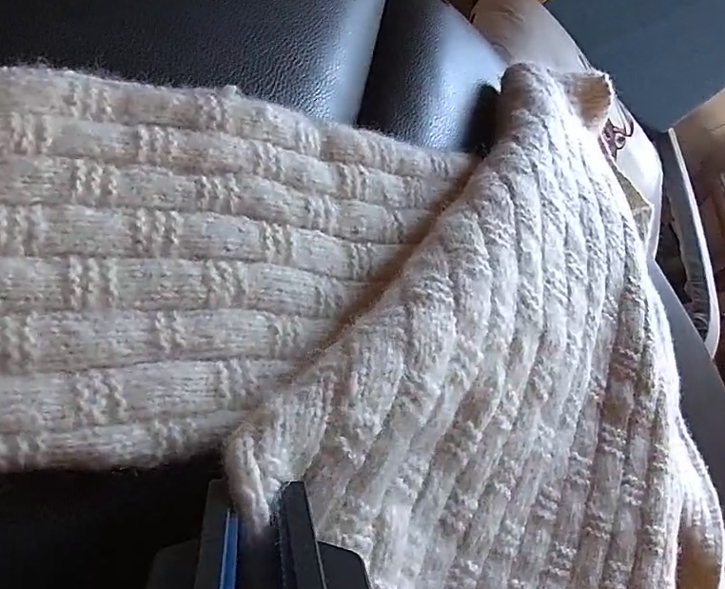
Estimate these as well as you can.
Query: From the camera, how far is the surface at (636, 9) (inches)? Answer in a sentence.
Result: The estimated depth of the surface at (636, 9) from the camera is 32.5 inches.
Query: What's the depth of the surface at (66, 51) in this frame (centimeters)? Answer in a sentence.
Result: The distance from the camera to the surface at (66, 51) is 16.6 centimeters.
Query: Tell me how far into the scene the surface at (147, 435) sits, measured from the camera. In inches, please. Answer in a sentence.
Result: The distance from the camera to the surface at (147, 435) is 5.2 inches.
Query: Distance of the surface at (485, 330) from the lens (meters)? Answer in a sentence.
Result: The distance from the camera to the surface at (485, 330) is 0.186 meters.
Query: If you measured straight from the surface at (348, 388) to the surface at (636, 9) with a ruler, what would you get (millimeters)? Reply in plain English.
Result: Straight-line distance, the surface at (348, 388) to the surface at (636, 9): 971 millimeters.
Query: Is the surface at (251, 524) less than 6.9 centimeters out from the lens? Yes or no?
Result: No.
